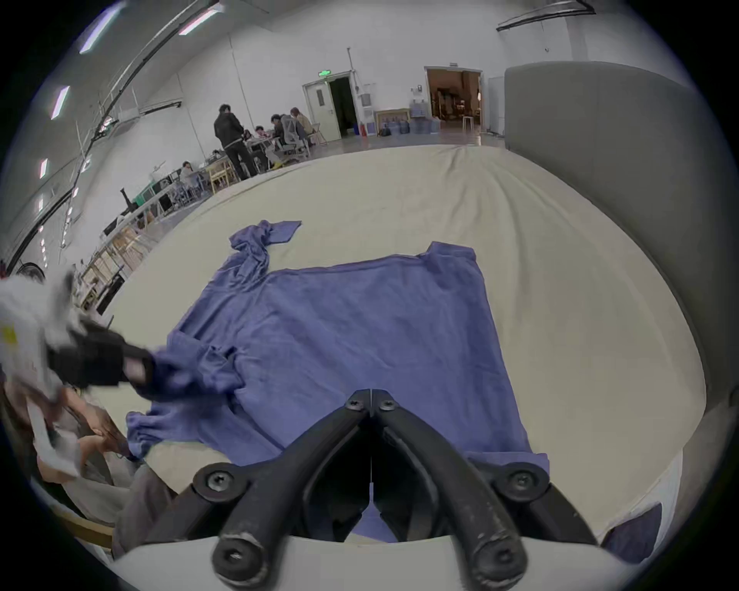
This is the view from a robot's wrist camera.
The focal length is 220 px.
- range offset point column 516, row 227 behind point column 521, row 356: 16 cm
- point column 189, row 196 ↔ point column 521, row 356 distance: 735 cm
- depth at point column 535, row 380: 18 cm
